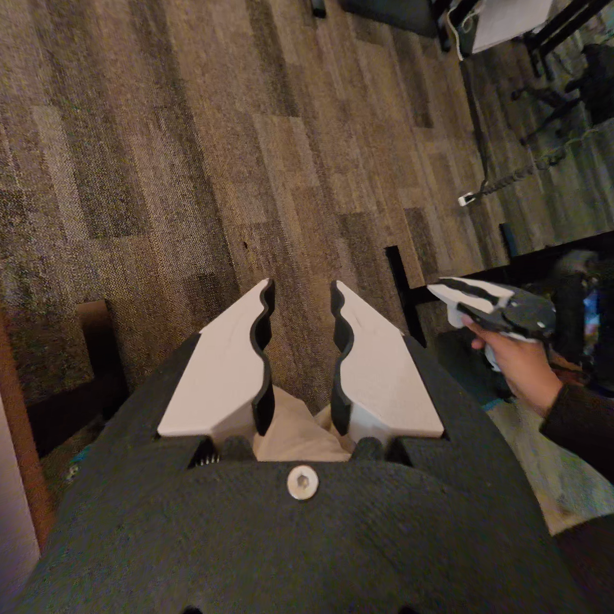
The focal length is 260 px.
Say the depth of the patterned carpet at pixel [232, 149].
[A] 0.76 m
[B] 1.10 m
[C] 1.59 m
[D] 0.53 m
[B]
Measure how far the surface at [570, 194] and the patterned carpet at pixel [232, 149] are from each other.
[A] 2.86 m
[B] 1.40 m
[A]
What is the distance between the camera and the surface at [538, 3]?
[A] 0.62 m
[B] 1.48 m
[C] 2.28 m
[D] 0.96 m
[B]
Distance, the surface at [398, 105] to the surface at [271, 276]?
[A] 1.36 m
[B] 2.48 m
[A]
